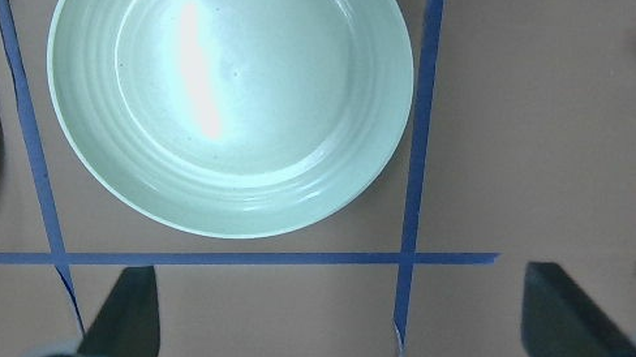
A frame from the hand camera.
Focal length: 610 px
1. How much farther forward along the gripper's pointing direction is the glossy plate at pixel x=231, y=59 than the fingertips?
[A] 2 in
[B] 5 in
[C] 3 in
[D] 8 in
D
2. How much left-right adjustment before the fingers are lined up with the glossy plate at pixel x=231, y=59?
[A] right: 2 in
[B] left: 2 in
B
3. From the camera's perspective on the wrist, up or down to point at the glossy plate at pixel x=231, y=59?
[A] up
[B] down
A
